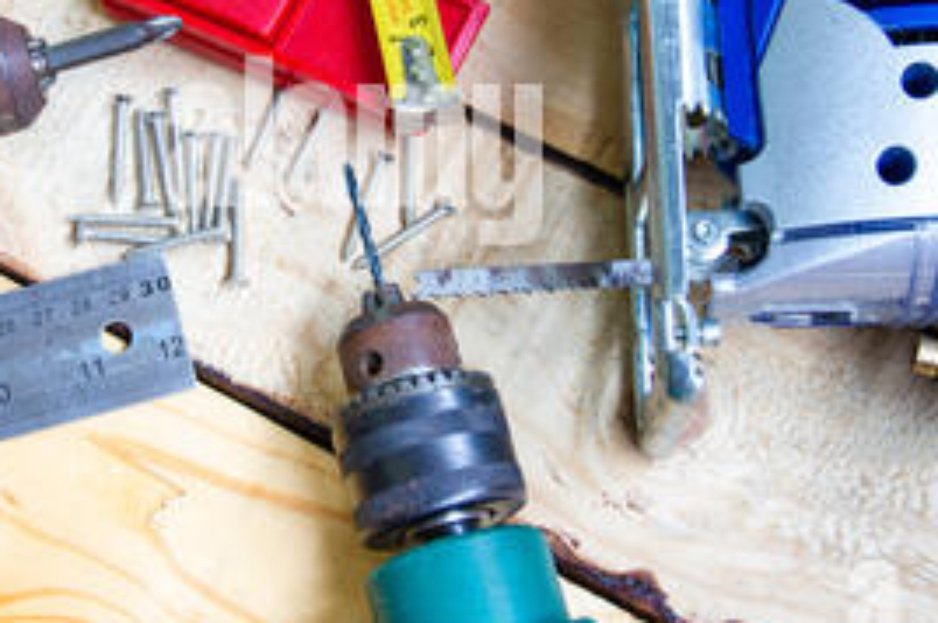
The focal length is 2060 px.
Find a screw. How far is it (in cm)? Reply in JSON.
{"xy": [120, 145], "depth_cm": 56.8}
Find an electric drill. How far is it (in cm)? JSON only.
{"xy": [446, 509], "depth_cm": 49.4}
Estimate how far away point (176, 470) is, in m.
0.54
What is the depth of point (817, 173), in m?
0.50
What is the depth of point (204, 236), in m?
0.56
